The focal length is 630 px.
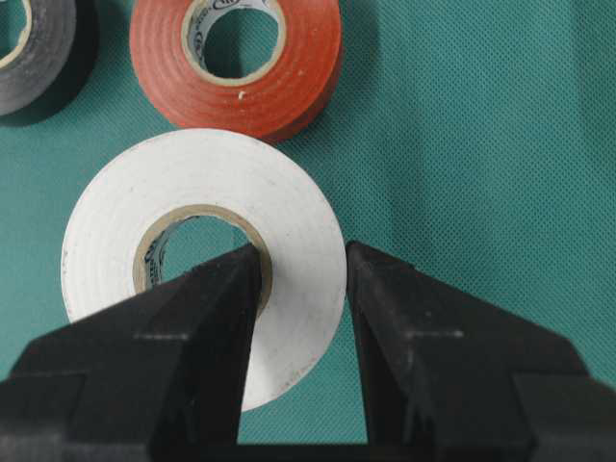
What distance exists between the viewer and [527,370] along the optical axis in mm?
79

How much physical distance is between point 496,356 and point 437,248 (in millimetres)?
143

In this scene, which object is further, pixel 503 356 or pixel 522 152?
pixel 522 152

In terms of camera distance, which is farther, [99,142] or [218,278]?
[99,142]

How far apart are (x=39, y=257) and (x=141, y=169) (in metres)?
0.108

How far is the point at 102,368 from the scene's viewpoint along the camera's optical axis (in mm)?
81

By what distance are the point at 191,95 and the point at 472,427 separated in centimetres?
16.6

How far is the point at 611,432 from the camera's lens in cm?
7.2

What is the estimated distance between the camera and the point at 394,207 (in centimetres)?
22.5

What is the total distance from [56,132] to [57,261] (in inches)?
1.95

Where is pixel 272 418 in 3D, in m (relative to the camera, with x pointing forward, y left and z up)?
(0.229, 0.012, -0.065)

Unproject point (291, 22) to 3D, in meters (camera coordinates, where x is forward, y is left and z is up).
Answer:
(0.211, 0.004, 0.073)

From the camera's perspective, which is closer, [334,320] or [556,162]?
[334,320]

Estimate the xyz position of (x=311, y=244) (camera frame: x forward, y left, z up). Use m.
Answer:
(0.160, -0.002, -0.001)

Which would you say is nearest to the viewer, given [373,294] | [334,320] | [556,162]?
[373,294]

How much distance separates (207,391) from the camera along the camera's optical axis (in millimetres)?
110

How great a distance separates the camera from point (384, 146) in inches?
8.88

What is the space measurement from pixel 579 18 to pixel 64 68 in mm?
181

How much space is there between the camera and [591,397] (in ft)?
0.254

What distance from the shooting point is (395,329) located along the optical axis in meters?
0.100

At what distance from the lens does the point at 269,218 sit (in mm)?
158

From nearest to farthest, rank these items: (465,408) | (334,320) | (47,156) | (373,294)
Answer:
1. (465,408)
2. (373,294)
3. (334,320)
4. (47,156)

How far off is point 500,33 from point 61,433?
20.0 cm
